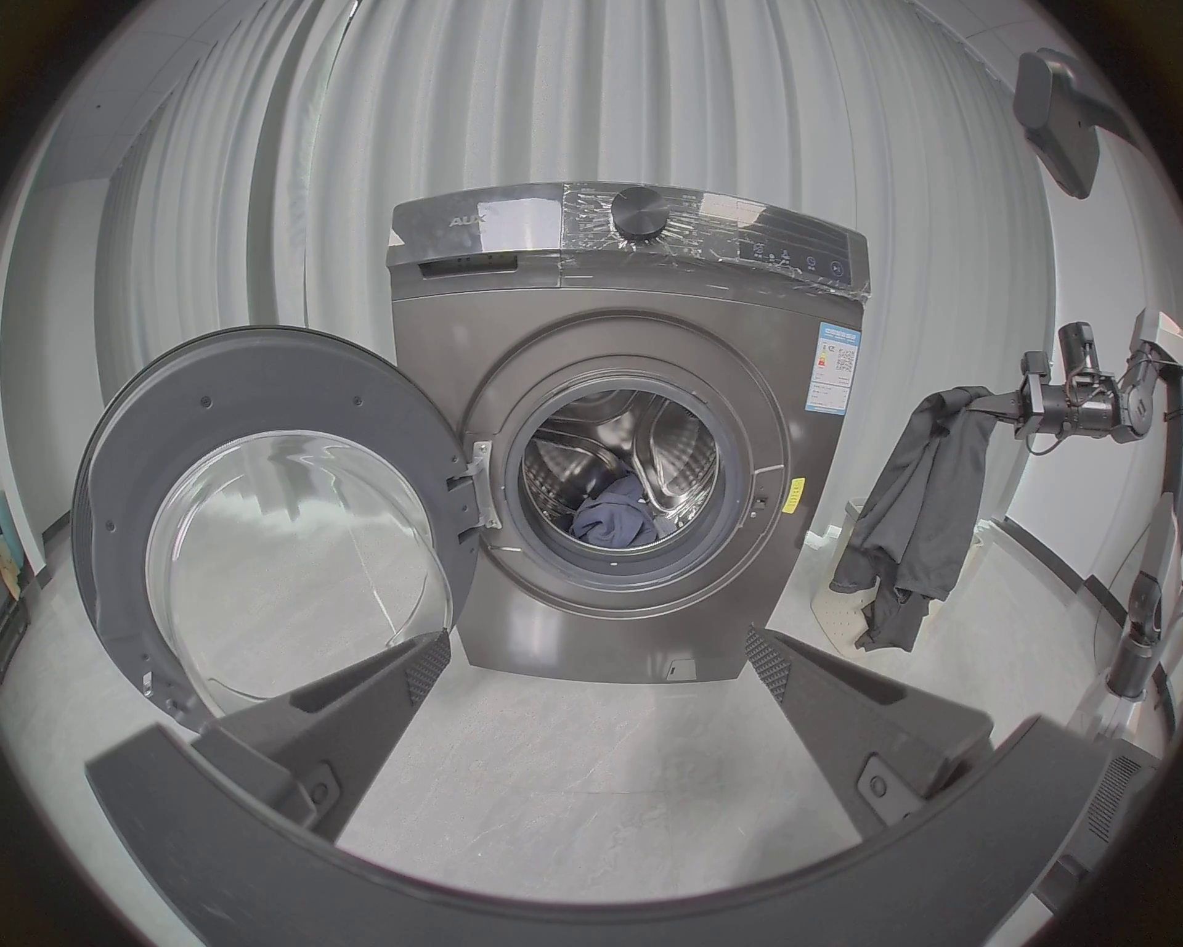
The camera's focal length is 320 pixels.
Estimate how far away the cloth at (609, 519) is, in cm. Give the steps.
Physical span ≈ 10.5 cm
Edge pixels: (600, 493), (619, 548)
Span in pixels = √((619 - 600)² + (548 - 493)²) = 58 px
Depth = focal length · physical span / span in pixels = 320 · 10.5 / 58 = 57.9 cm
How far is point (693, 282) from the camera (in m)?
0.30
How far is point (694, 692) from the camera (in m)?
0.58
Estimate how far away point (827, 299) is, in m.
0.29
